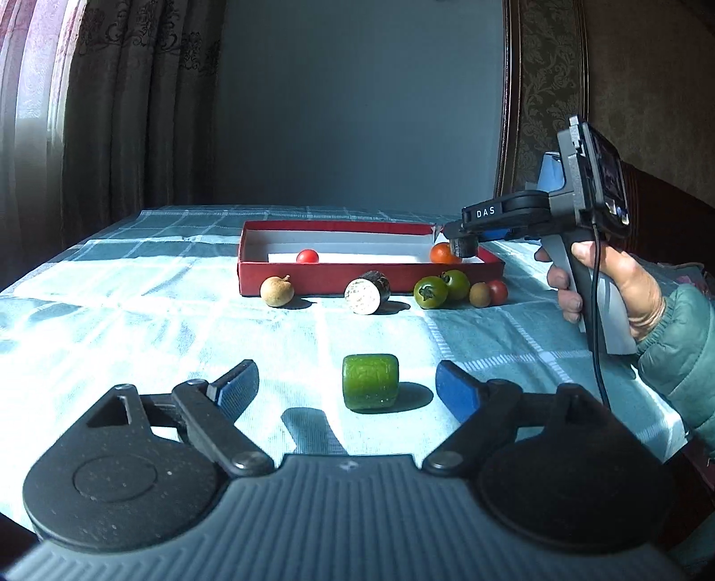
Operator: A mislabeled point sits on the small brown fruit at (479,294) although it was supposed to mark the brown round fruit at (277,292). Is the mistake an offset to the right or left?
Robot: right
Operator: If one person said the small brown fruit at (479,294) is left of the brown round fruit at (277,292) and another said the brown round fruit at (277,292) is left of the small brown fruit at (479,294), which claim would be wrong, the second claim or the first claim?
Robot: the first claim
